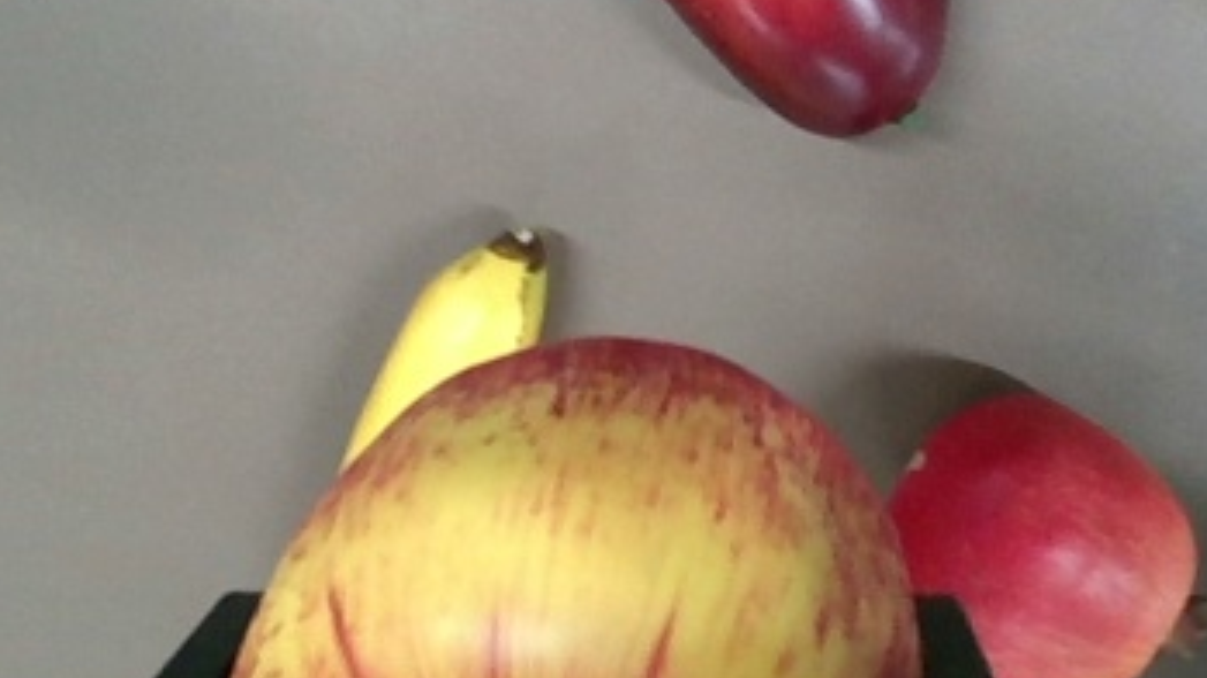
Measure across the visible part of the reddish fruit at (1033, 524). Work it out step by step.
Physical size ≈ 7.6 cm
Edges: (947, 420), (1147, 664)
Size in the image = √((1147 − 947)² + (664 − 420)²) = 315 px
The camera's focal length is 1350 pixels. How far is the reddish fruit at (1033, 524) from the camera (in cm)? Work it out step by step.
Distance from the camera = focal length × physical size / size in the image = 1350 × 7.6 / 315 = 32.6 cm
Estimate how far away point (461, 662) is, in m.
0.114
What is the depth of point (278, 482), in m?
0.406
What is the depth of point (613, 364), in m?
0.135
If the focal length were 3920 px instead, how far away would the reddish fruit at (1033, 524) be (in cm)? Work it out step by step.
Distance from the camera = focal length × physical size / size in the image = 3920 × 7.6 / 315 = 94.6 cm
